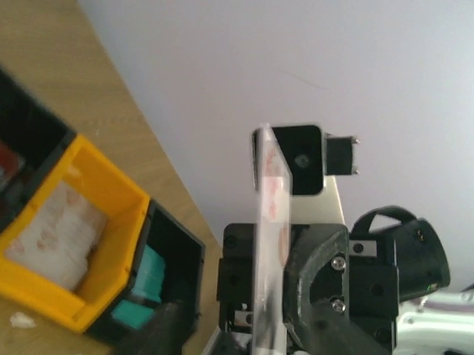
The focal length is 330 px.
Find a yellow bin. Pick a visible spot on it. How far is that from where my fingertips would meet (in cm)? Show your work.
Where the fingertips would meet: pixel (244, 322), depth ≈ 9.5 cm
Yellow bin: pixel (84, 167), depth ≈ 40.0 cm
Forward = object depth - fingertip depth = 40.0 - 9.5 = 30.5 cm
Right of the fingertips ≈ -19.4 cm
Down from the fingertips ≈ -7.9 cm
Distance = √(forward² + right² + down²) = √(30.5² + (-19.4)² + (-7.9)²) = 37.0 cm
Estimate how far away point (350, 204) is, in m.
0.675
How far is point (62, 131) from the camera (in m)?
0.371
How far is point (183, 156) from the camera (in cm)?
72.9
